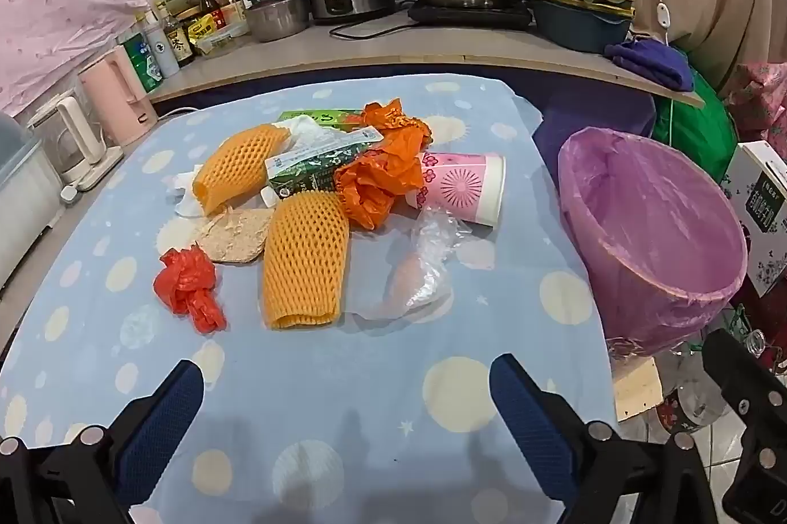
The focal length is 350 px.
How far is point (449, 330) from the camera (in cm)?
23.9
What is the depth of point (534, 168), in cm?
33.6
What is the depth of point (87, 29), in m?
0.646
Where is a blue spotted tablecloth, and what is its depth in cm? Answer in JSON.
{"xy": [343, 400], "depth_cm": 21.9}
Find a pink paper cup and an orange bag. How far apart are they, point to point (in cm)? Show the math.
Pink paper cup: pixel (463, 186), depth ≈ 27.1 cm
Orange bag: pixel (380, 177), depth ≈ 27.2 cm
Offset across the image ≈ 6.9 cm
Depth offset = 27.2 - 27.1 = 0.1 cm
Distance = sqrt(offset across the image^2 + depth offset^2) = sqrt(6.9^2 + 0.1^2) = 6.9 cm
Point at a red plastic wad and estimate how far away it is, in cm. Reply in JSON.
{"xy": [189, 289], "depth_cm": 27.6}
